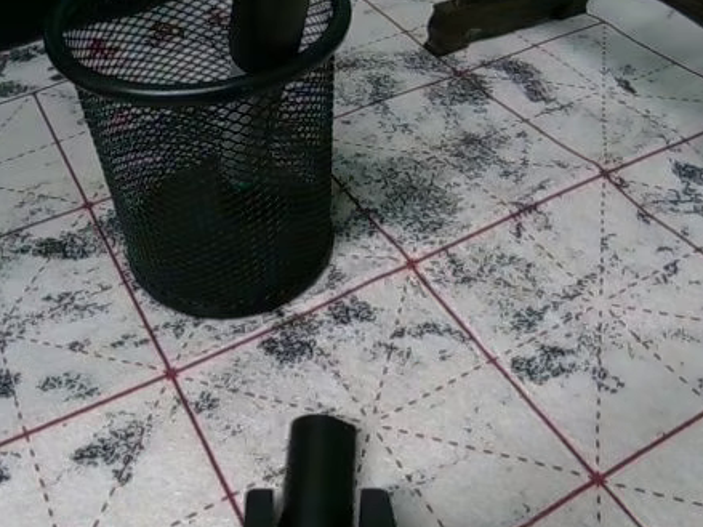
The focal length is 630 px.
<question>From the camera's viewpoint, is the point at (308,226) closer in than the point at (345,486)?
a: Yes b: No</question>
<answer>b</answer>
<question>Depth estimate for the point at (417,434), please.
a: 45 inches b: 8 inches c: 14 inches d: 25 inches</question>
<answer>b</answer>
<question>Estimate depth: the point at (311,314).
a: 9 inches b: 20 inches c: 4 inches d: 2 inches</question>
<answer>a</answer>
<question>Please report the distance between the lens and the point at (577,349).
a: 5 inches b: 15 inches c: 3 inches d: 9 inches</question>
<answer>d</answer>
<question>Estimate depth: the point at (244,293).
a: 4 inches b: 2 inches c: 6 inches d: 9 inches</question>
<answer>d</answer>
<question>Does the gap between the lens and the point at (566,289) exceed 20 inches?
a: Yes b: No</question>
<answer>b</answer>
